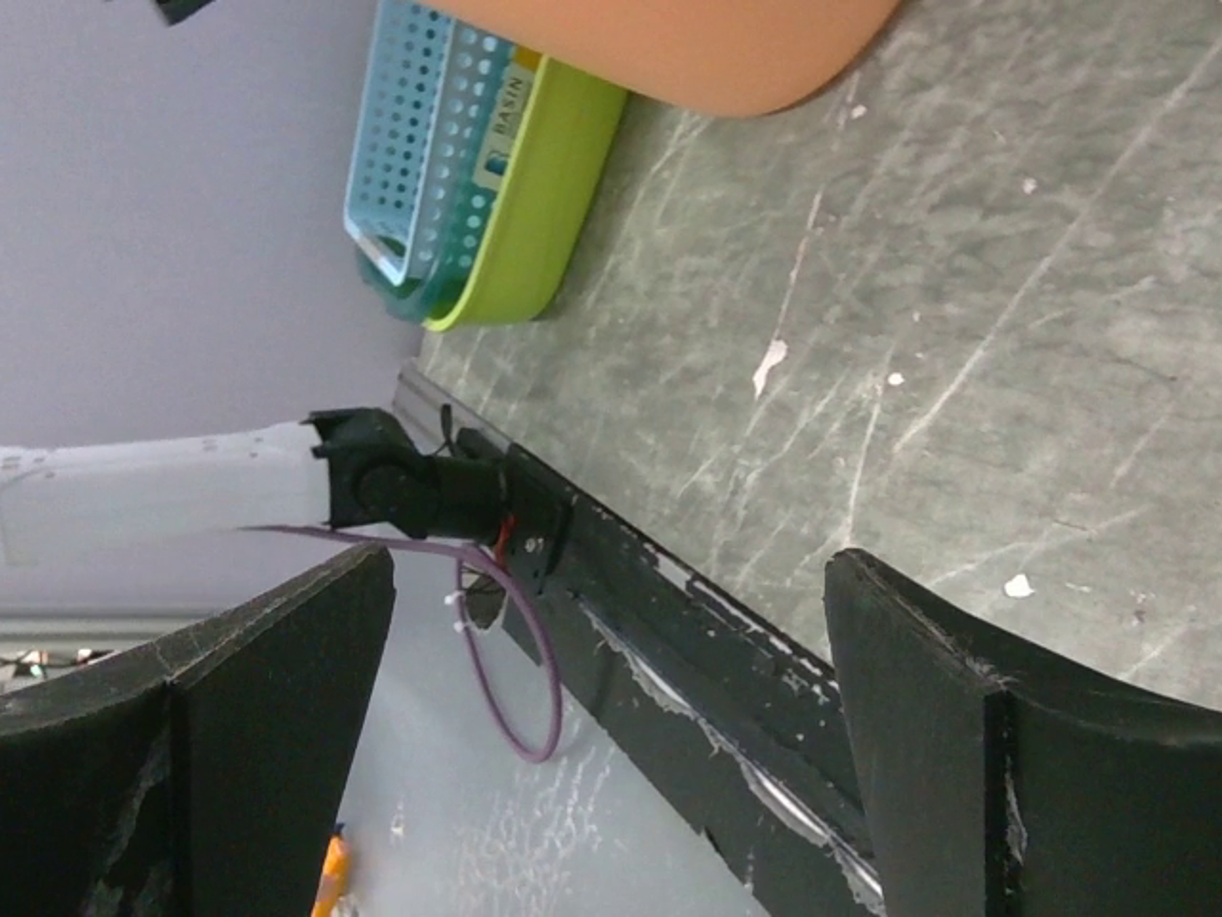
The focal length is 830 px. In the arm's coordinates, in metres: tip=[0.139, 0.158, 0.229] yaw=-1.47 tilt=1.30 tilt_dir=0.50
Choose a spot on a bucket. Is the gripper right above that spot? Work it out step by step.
Bucket: at (676, 39)
Where the gripper would land: (1165, 596)
Error right in the image ≈ -0.133 m
Error up in the image ≈ 0.257 m
Image right, in the arm's axes = (cos(yaw), sin(yaw)) = (cos(-1.47), sin(-1.47)) = (0.101, -0.995)
Image up, in the arm's axes = (-sin(yaw), cos(yaw)) = (0.995, 0.101)
Move = error right × image right + error up × image up = -0.133 × (0.101, -0.995) + 0.257 × (0.995, 0.101) = (0.242, 0.158) m
Target = tip + move = (0.139, 0.158) + (0.242, 0.158) = (0.381, 0.316) m
Distance to move = √(0.242² + 0.158²) = 0.289 m
Lined up (within 0.02 m)? 0.289 ≥ 0.02, so no
